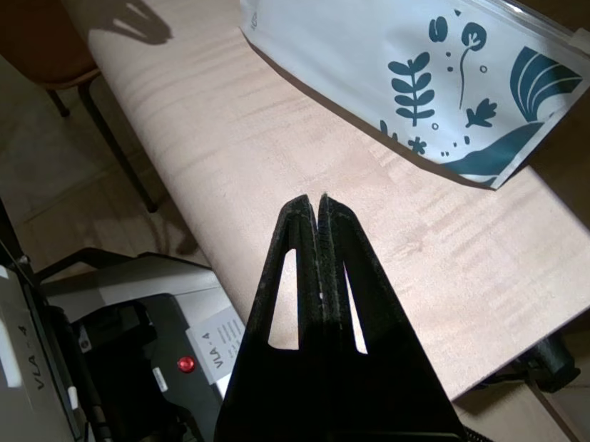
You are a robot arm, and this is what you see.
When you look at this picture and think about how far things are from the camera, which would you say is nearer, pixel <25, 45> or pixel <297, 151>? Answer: pixel <297, 151>
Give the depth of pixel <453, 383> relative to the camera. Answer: 0.266 metres
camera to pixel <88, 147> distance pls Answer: 1.266 metres
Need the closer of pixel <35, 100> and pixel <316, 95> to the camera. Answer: pixel <316, 95>
